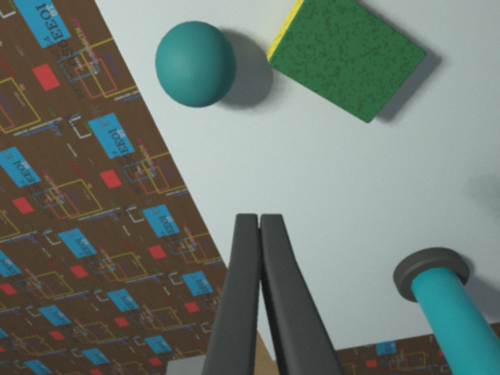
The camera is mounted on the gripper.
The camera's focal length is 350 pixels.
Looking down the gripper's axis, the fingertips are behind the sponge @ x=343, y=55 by twenty centimetres.
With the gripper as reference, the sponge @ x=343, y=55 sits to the right.
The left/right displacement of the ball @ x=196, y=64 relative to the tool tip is four centimetres to the left.
